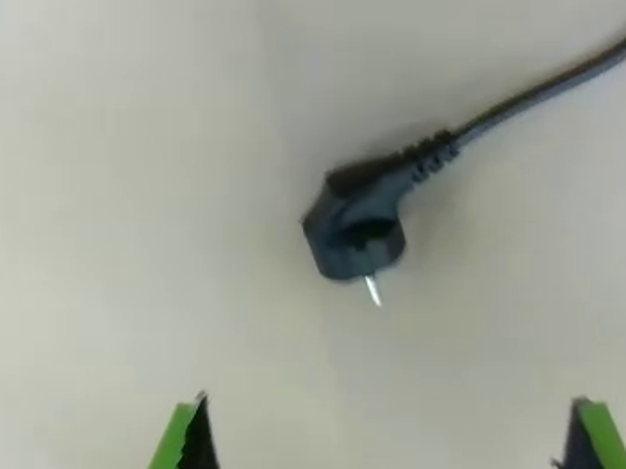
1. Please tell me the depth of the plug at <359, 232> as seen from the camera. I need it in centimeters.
That's 23.8 cm.
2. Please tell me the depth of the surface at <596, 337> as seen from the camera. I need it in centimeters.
That's 25.8 cm.
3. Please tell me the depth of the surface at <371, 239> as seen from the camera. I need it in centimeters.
That's 23.6 cm.
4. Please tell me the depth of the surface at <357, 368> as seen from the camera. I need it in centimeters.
That's 28.9 cm.
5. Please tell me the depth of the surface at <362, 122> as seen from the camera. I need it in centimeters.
That's 25.5 cm.
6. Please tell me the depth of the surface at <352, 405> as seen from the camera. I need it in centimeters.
That's 29.6 cm.
